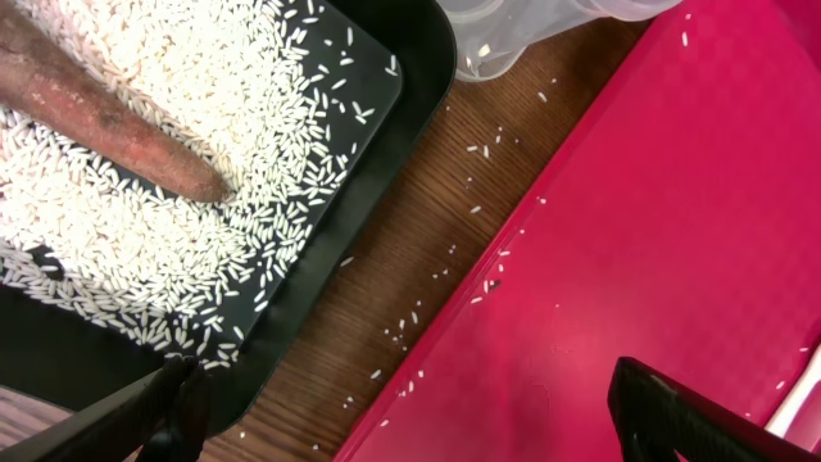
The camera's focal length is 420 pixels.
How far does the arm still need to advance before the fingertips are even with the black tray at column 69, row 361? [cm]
4.6
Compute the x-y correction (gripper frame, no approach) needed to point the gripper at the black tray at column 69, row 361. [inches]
left by 5.0, down by 1.5
